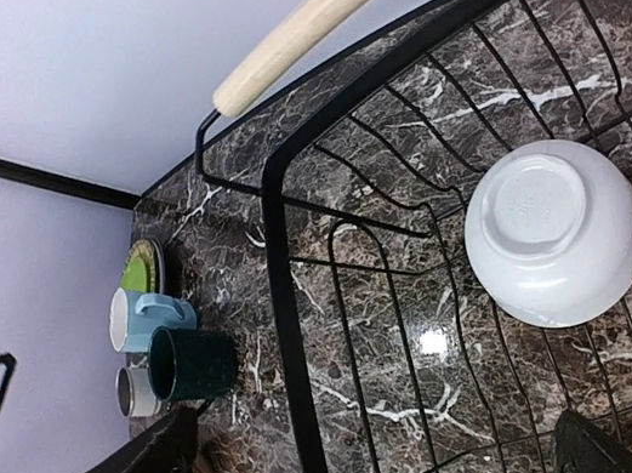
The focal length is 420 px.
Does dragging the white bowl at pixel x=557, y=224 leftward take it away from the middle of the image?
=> No.
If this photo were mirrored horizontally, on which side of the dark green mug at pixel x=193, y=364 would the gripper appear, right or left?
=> Left.
